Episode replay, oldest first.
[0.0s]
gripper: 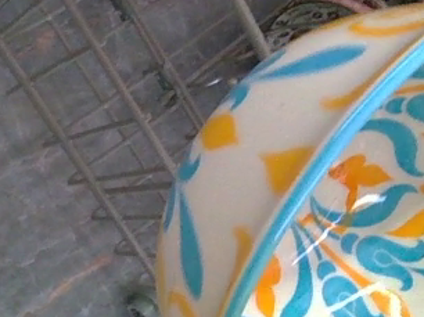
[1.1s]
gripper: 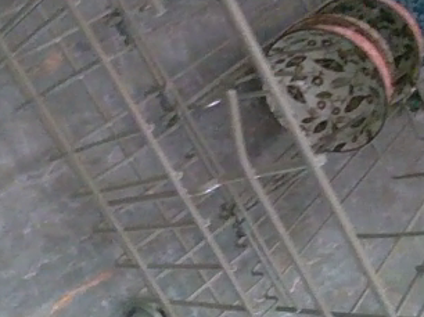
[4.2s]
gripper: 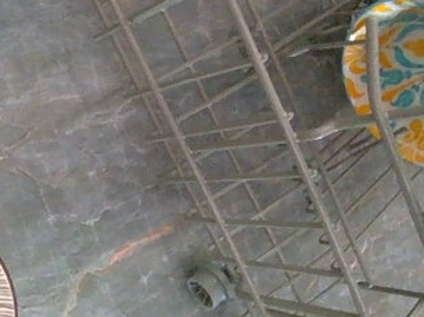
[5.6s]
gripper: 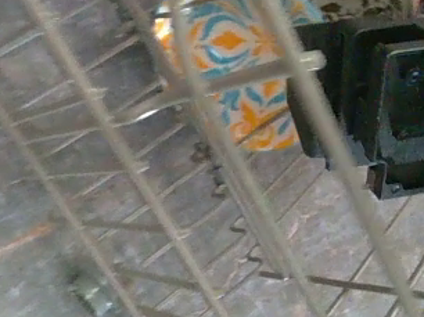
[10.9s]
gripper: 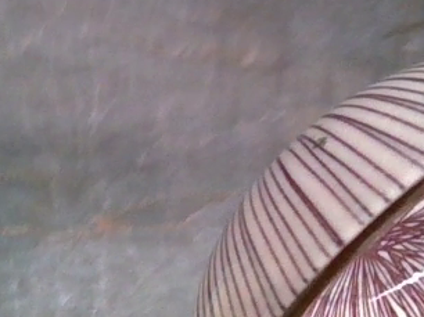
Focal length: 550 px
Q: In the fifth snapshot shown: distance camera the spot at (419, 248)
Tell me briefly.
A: Close to 13 cm.
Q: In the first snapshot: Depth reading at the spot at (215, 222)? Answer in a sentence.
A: I'd say 8 cm.
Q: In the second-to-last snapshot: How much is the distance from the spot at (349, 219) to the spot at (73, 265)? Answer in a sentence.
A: They're about 27 cm apart.
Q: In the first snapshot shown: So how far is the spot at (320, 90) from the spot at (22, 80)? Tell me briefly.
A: Straight line: 34 cm.
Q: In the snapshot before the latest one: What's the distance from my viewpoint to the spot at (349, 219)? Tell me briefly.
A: Approximately 51 cm.
